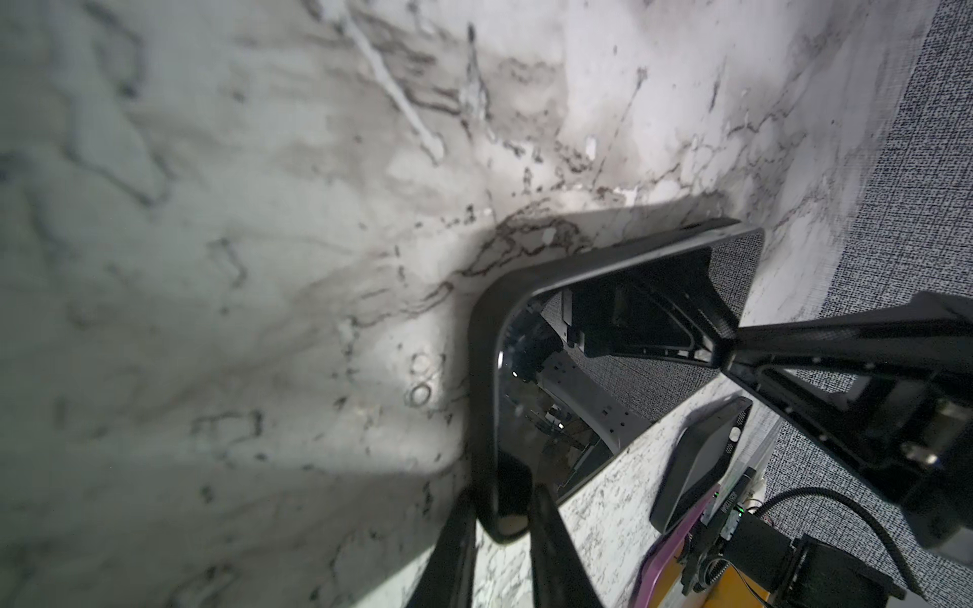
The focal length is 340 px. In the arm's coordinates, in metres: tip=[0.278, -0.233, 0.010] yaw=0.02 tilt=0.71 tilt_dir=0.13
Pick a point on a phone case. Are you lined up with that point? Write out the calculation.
Phone case: pixel (482, 369)
Where the gripper would land, going straight down: (496, 508)
Gap right in the image ~ -0.002 m
Gap up in the image ~ 0.042 m
Image right, in the arm's axes = (cos(yaw), sin(yaw)) = (cos(0.02), sin(0.02)) = (1.000, 0.020)
Image up, in the arm's axes = (-sin(yaw), cos(yaw)) = (-0.020, 1.000)
Move = gap right * image right + gap up * image up = -0.002 * (1.000, 0.020) + 0.042 * (-0.020, 1.000) = (-0.003, 0.042) m
New position = tip + move = (0.278, -0.233) + (-0.003, 0.042) = (0.275, -0.191) m
Distance to move = sqrt((-0.003)**2 + 0.042**2) = 0.042 m
Lined up (within 0.02 m)? 0.042 >= 0.02, so no
